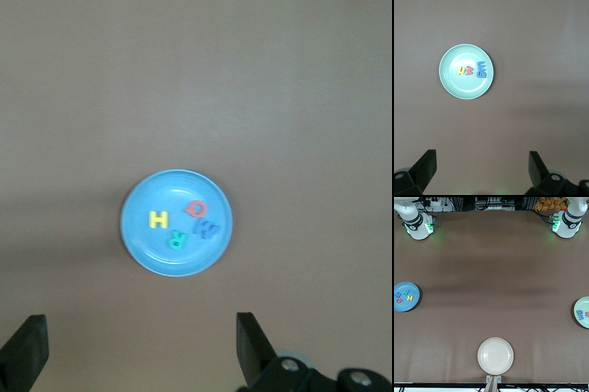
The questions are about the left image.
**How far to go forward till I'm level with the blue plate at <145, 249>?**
42.7 centimetres

